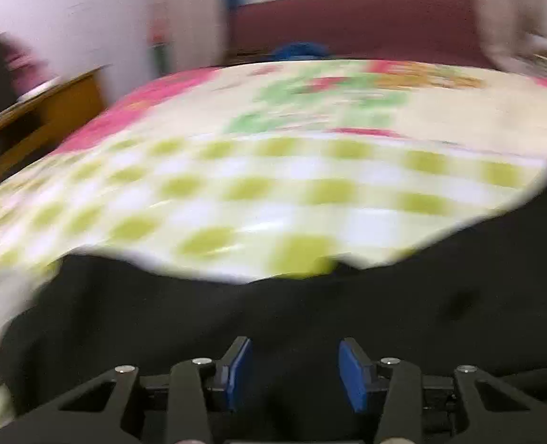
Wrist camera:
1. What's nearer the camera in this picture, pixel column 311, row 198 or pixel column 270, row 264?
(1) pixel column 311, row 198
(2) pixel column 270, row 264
2
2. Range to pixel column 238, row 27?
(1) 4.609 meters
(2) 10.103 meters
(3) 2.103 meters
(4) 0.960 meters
3
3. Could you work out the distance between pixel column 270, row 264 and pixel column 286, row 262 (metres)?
0.015 meters
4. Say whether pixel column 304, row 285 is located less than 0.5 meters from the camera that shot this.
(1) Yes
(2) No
1
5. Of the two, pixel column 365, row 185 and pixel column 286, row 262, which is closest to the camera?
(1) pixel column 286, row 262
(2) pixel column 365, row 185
1
